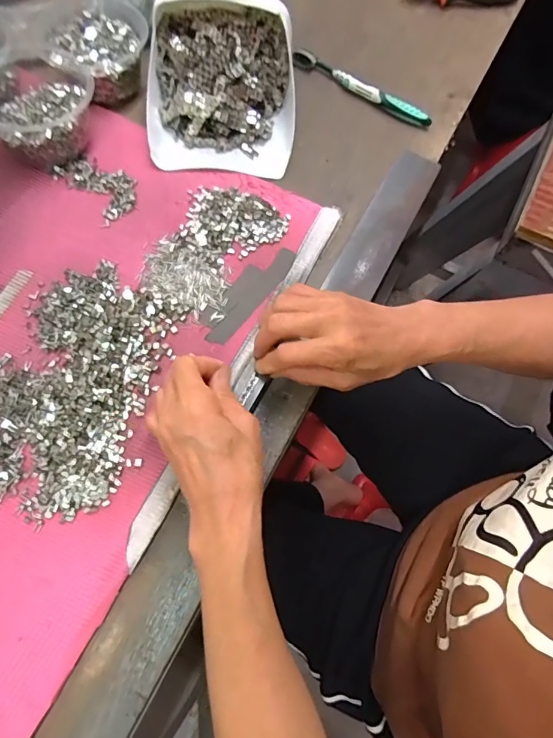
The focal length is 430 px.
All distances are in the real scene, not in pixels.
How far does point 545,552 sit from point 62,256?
1.530ft

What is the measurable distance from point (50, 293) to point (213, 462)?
0.804 feet

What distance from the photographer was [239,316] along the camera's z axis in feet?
1.353

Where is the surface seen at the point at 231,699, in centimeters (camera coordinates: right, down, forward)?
(-2.8, 20.3, 25.7)

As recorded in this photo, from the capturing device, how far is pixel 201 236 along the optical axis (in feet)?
1.412

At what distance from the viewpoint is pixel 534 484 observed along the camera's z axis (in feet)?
1.034

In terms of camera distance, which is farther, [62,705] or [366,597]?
[366,597]

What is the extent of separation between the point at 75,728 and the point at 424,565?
1.028 feet

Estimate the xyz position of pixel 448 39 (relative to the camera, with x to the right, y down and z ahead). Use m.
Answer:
(0.219, -0.418, 0.574)

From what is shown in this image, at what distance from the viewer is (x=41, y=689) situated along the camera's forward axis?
29.4 cm

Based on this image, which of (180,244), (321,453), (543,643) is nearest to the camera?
(543,643)

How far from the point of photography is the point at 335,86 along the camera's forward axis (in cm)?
53.7

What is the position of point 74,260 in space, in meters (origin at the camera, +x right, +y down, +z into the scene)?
(-0.197, -0.105, 0.420)

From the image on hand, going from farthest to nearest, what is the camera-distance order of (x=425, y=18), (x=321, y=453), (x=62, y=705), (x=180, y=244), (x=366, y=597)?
(x=321, y=453) > (x=425, y=18) > (x=366, y=597) > (x=180, y=244) > (x=62, y=705)

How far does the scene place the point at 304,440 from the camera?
1.071 meters

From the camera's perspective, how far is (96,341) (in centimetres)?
37.6

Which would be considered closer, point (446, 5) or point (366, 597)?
point (366, 597)

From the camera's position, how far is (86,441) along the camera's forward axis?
352 mm

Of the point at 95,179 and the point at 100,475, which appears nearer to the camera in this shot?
the point at 100,475

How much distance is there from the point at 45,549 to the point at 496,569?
330mm

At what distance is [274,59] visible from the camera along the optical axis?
1.570 ft

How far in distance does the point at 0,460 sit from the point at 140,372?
13.3 centimetres

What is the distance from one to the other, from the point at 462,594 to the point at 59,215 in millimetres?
487
